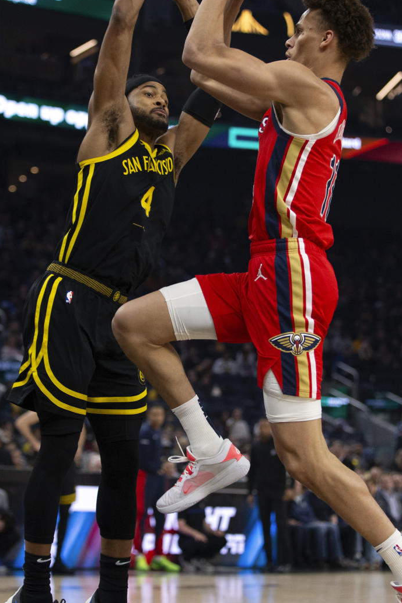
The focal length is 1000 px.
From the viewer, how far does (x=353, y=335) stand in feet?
93.0

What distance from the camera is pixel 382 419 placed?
79.1 feet

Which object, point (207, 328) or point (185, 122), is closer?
point (207, 328)

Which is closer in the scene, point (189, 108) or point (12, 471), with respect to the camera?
point (189, 108)

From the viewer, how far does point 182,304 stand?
413cm

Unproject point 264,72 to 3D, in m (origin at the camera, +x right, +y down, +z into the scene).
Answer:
(0.24, -0.89, 3.86)

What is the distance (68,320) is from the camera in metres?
4.38

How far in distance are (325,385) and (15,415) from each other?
9.34 meters

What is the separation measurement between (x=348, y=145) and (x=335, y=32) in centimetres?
2714

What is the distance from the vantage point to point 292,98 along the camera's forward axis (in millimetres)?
3931

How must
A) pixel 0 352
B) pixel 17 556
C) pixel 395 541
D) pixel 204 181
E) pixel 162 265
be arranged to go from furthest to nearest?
pixel 204 181 → pixel 162 265 → pixel 0 352 → pixel 17 556 → pixel 395 541

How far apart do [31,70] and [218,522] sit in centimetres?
2090

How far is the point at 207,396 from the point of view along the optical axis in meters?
21.4

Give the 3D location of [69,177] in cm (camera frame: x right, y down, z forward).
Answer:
(-428, -404, 3242)

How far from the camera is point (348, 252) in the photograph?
3274cm

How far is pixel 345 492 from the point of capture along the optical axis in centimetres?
393

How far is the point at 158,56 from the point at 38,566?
29.8 metres

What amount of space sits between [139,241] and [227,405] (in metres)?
16.9

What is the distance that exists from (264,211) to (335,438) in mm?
16730

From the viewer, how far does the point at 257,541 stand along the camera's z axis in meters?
13.8

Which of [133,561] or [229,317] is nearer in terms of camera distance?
[229,317]

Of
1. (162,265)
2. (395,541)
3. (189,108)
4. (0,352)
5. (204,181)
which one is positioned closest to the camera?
(395,541)

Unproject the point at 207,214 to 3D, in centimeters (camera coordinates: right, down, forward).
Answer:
(20, -276, 3160)
